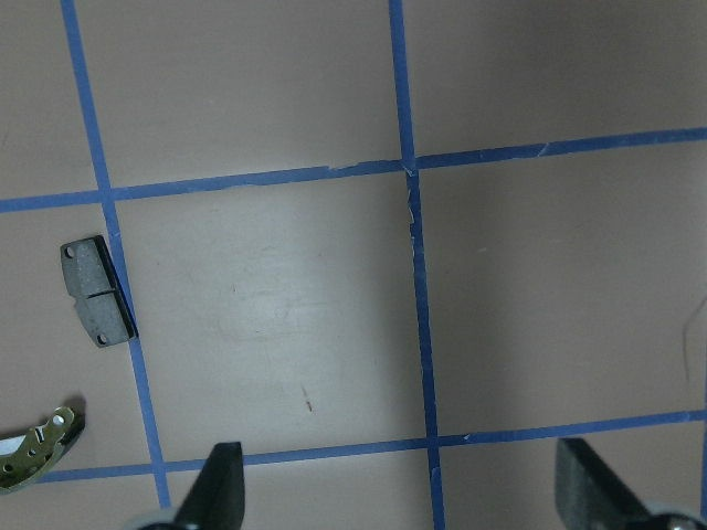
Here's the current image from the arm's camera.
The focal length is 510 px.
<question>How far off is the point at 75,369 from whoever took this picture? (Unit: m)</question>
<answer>approx. 0.431 m</answer>
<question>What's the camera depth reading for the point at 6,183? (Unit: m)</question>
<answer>approx. 0.400 m</answer>
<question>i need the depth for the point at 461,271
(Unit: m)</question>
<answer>approx. 0.415 m</answer>
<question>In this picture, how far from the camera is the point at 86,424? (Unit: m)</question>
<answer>approx. 0.441 m</answer>
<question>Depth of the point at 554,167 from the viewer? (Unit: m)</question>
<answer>approx. 0.399 m</answer>
